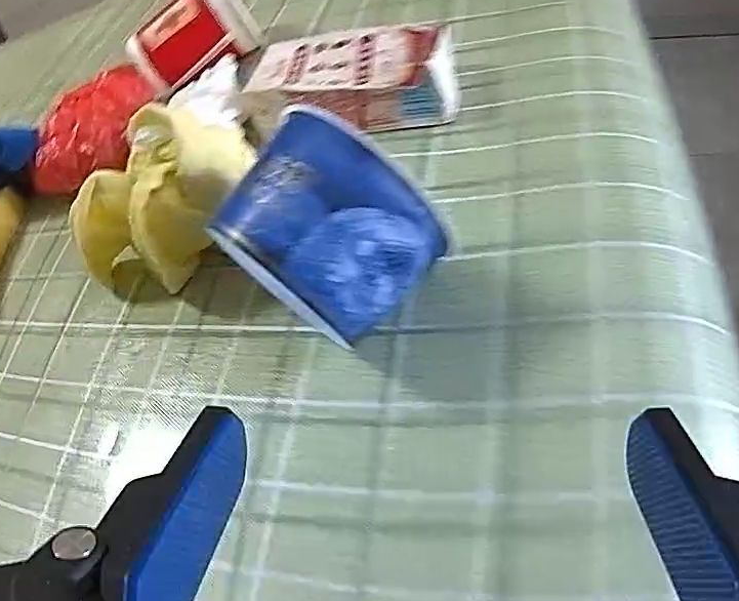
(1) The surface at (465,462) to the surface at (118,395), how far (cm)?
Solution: 15.6 cm.
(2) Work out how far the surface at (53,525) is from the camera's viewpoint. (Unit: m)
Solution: 0.229 m.
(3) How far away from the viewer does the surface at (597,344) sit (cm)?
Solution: 20.7 cm.
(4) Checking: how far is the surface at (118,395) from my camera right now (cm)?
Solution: 26.3 cm.
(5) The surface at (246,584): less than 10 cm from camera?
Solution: No.
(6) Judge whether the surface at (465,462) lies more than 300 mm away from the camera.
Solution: No.
